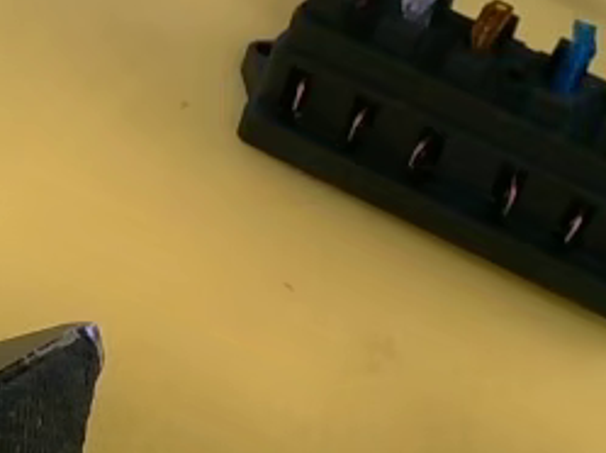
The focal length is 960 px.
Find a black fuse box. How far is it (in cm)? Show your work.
Position in the image: (565, 179)
Edges: (451, 240), (528, 50)
Apparent span = sqrt((528 - 451)^2 + (240 - 50)^2) = 205 px
Real span ≈ 4.2 cm
Distance from the camera = focal length * real span / apparent span = 960 * 4.2 / 205 = 19.7 cm
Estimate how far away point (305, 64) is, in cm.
19.1
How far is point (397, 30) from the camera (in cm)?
18.8
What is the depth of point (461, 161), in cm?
19.2
